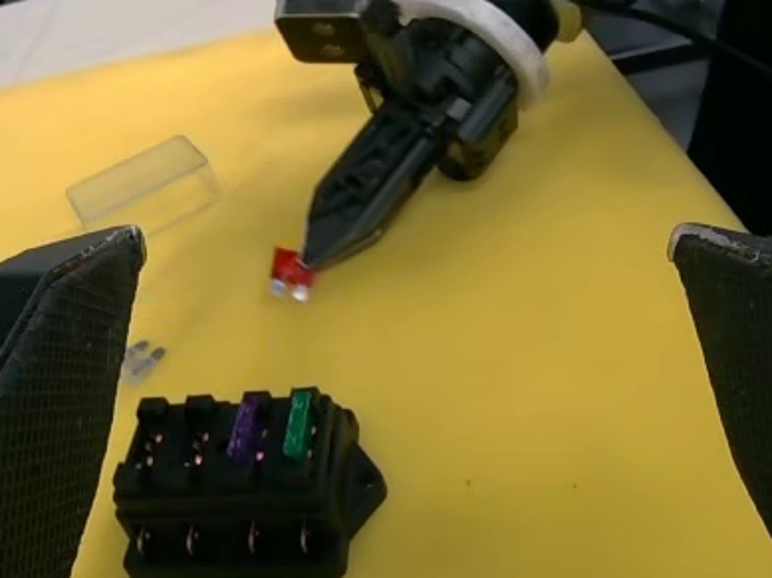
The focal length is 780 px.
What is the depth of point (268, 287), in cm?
30.6
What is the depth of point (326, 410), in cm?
21.3
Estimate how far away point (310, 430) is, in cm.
20.8
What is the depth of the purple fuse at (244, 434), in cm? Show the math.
Actual span ~ 2.0 cm
Opposite edges: (237, 459), (256, 394)
Span in pixels = sqrt((256 - 237)**2 + (459 - 394)**2) = 68 px
Distance = focal length * actual span / span in pixels = 780 * 2.0 / 68 = 22.9 cm
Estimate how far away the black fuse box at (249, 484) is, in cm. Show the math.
Actual span ~ 7.4 cm
Opposite edges: (113, 488), (383, 482)
Span in pixels = sqrt((383 - 113)**2 + (488 - 482)**2) = 270 px
Distance = focal length * actual span / span in pixels = 780 * 7.4 / 270 = 21.4 cm
